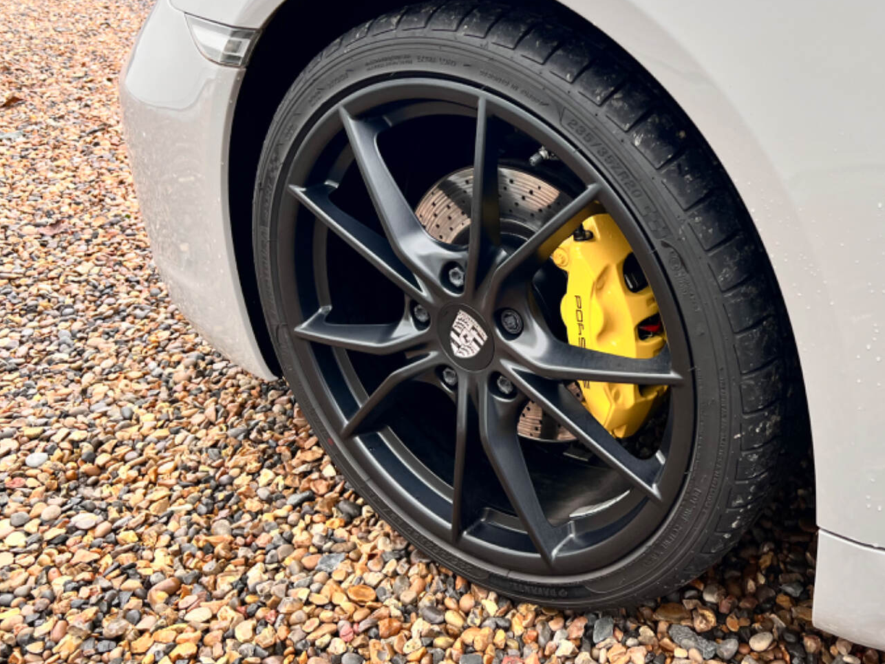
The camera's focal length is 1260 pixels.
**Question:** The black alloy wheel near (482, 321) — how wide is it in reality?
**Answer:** 1.7 feet

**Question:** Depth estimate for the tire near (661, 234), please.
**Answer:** 3.8 feet

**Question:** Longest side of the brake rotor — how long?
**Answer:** 1.1 feet

